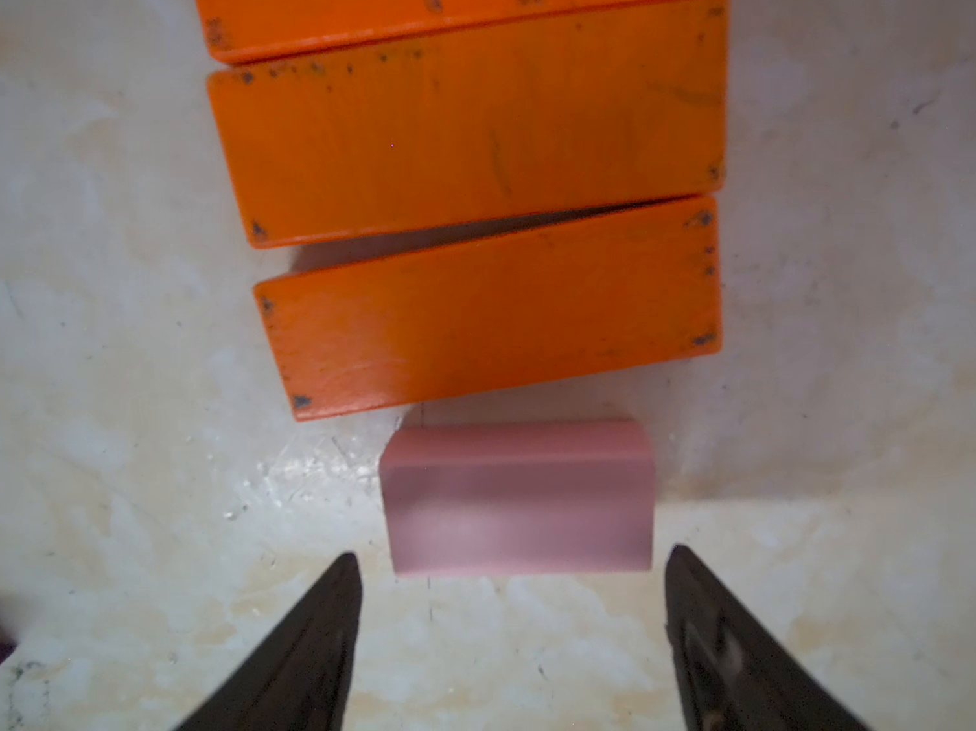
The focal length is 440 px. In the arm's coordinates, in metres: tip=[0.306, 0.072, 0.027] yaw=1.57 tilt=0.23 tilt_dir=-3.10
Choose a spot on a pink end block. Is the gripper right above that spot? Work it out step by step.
Pink end block: at (515, 496)
Where the gripper would land: (504, 580)
Gap right in the picture ≈ 0.003 m
Gap up in the picture ≈ 0.020 m
Picture right, in the arm's axes = (cos(yaw), sin(yaw)) = (cos(1.57), sin(1.57)) = (0.001, 1.000)
Picture up, in the arm's axes = (-sin(yaw), cos(yaw)) = (-1.000, 0.001)
Move = gap right × picture right + gap up × picture up = 0.003 × (0.001, 1.000) + 0.020 × (-1.000, 0.001) = (-0.020, 0.003) m
Target = tip + move = (0.306, 0.072) + (-0.020, 0.003) = (0.286, 0.075) m
Distance to move = √((-0.020)² + 0.003²) = 0.02022 m
Lined up (within 0.02 m)? 0.02022 ≥ 0.02, so no
